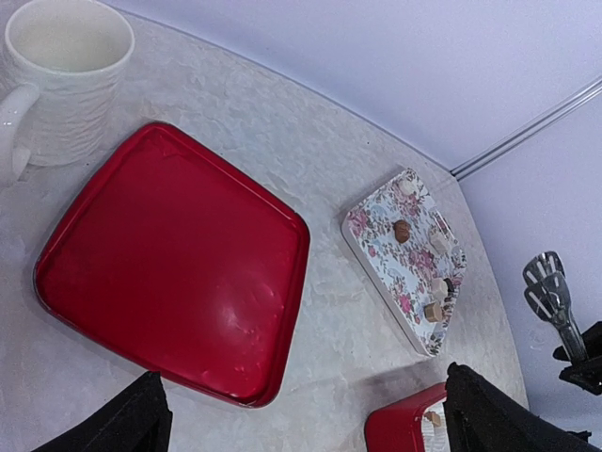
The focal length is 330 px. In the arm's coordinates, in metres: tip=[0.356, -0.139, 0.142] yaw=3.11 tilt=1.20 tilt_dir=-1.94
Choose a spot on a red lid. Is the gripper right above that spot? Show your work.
Red lid: at (174, 261)
Spot straight below the gripper: (169, 404)
Error right in the image ~ -0.012 m
Error up in the image ~ 0.100 m
Image right, in the arm's axes = (cos(yaw), sin(yaw)) = (cos(3.11), sin(3.11)) = (-1.000, 0.032)
Image up, in the arm's axes = (-sin(yaw), cos(yaw)) = (-0.032, -1.000)
Move = error right * image right + error up * image up = -0.012 * (-1.000, 0.032) + 0.100 * (-0.032, -1.000) = (0.009, -0.100) m
Target = tip + move = (0.356, -0.139) + (0.009, -0.100) = (0.365, -0.239) m
Distance to move = sqrt(0.009**2 + (-0.100)**2) = 0.100 m
Lined up (within 0.02 m)? 0.100 >= 0.02, so no
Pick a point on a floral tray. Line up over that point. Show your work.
Floral tray: at (402, 268)
Spot straight below the gripper: (169, 404)
Error right in the image ~ 0.277 m
Error up in the image ~ 0.187 m
Image right, in the arm's axes = (cos(yaw), sin(yaw)) = (cos(3.11), sin(3.11)) = (-1.000, 0.032)
Image up, in the arm's axes = (-sin(yaw), cos(yaw)) = (-0.032, -1.000)
Move = error right * image right + error up * image up = 0.277 * (-1.000, 0.032) + 0.187 * (-0.032, -1.000) = (-0.283, -0.178) m
Target = tip + move = (0.356, -0.139) + (-0.283, -0.178) = (0.073, -0.317) m
Distance to move = sqrt((-0.283)**2 + (-0.178)**2) = 0.334 m
Lined up before the move (within 0.02 m)? 0.334 >= 0.02, so no
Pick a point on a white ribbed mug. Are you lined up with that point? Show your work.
White ribbed mug: at (68, 49)
Spot straight below the gripper: (169, 404)
Error right in the image ~ -0.159 m
Error up in the image ~ 0.204 m
Image right, in the arm's axes = (cos(yaw), sin(yaw)) = (cos(3.11), sin(3.11)) = (-1.000, 0.032)
Image up, in the arm's axes = (-sin(yaw), cos(yaw)) = (-0.032, -1.000)
Move = error right * image right + error up * image up = -0.159 * (-1.000, 0.032) + 0.204 * (-0.032, -1.000) = (0.152, -0.209) m
Target = tip + move = (0.356, -0.139) + (0.152, -0.209) = (0.508, -0.348) m
Distance to move = sqrt(0.152**2 + (-0.209)**2) = 0.258 m
Lined up (within 0.02 m)? 0.258 >= 0.02, so no
